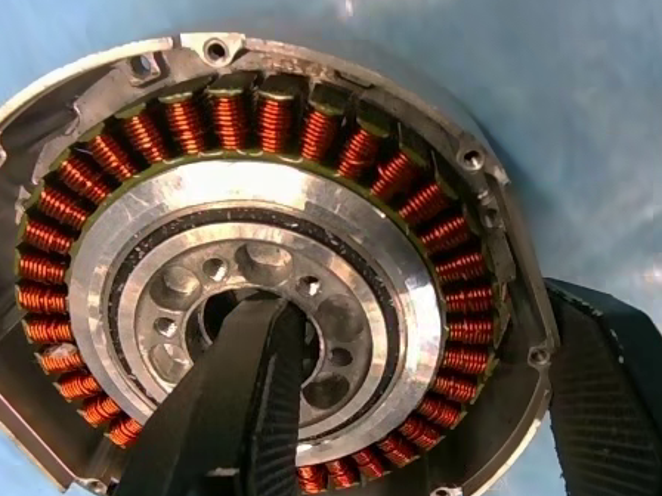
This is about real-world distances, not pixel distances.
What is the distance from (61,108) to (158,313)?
0.122ft

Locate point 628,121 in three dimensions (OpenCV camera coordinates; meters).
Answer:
(0.049, -0.021, 0.093)

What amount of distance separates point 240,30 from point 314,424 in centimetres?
7.0

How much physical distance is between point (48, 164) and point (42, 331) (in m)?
0.03

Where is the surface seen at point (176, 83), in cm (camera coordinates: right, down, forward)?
(-2.4, -2.6, 9.3)

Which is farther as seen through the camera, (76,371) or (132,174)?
(76,371)

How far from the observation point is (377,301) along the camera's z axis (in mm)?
93

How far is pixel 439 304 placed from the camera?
93 millimetres

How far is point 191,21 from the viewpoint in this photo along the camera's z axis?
10.4cm

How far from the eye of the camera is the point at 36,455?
0.11m

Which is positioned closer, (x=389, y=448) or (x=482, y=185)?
(x=482, y=185)

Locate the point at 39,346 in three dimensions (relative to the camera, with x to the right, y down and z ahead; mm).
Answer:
(-54, 18, 111)

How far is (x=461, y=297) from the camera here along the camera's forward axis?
0.311 feet

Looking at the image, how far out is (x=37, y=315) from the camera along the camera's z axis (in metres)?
0.11

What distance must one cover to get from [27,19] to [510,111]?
0.09 metres

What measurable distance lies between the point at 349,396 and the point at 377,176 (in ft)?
0.13

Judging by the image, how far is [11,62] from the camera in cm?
11.6

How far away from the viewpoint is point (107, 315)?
0.332 feet

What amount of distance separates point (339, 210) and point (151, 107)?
0.03 m

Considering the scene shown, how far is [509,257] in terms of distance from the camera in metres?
0.09
